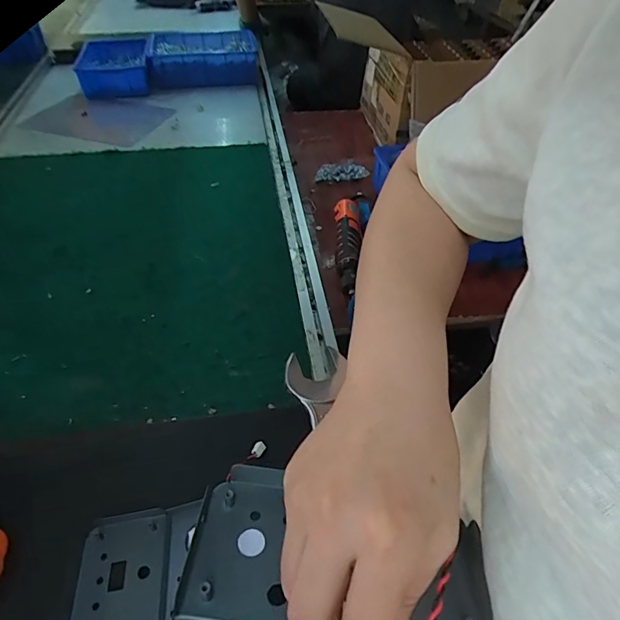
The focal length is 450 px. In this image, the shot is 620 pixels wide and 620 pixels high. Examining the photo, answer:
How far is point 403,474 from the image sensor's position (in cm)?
17.8

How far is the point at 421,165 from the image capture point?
11.84 inches

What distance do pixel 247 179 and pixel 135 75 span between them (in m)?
0.598

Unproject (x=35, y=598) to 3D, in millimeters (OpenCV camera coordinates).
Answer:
(-250, 263, 412)

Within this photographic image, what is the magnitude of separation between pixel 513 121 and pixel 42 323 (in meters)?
0.638

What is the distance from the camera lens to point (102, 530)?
425 mm

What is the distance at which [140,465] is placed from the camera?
0.486m

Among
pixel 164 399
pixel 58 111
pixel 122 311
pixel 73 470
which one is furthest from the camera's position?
pixel 58 111

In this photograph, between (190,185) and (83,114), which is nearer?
(190,185)

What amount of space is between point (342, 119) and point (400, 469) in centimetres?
118.4

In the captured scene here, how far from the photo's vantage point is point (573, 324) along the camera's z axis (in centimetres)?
16.0

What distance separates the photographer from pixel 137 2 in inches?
77.67

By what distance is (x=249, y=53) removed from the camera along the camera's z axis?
1.361m

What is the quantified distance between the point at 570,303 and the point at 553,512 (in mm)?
76

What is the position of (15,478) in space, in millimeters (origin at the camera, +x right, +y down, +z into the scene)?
(-304, 174, 466)

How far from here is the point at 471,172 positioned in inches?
10.45

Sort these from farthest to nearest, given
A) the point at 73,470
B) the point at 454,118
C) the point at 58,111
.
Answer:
the point at 58,111, the point at 73,470, the point at 454,118

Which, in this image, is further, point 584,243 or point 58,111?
point 58,111

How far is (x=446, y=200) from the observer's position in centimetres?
29.2

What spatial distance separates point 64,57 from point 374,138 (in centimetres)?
95.5

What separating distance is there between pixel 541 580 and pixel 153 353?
51.6cm

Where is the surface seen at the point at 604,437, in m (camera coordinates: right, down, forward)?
(0.096, 0.042, 0.148)

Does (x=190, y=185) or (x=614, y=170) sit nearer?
(x=614, y=170)
